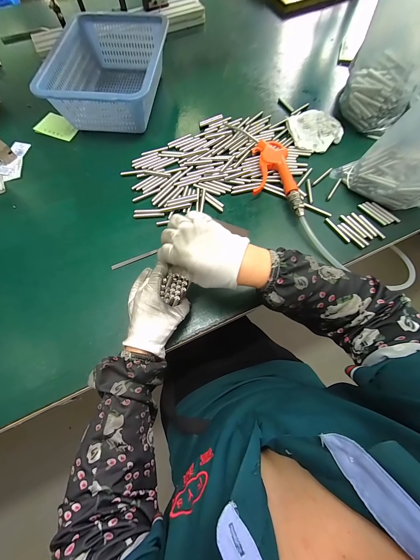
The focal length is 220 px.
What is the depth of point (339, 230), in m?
0.394
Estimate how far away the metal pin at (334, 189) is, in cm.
42.8
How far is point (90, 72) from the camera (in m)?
0.455
